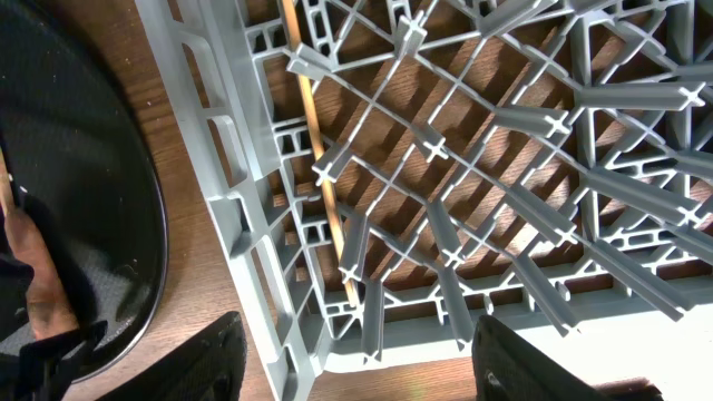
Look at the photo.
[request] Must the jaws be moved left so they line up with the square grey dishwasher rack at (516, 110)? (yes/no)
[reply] No
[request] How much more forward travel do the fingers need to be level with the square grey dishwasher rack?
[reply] 12.6 cm
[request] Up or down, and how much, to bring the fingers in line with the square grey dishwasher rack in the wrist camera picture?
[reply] 3.4 cm up
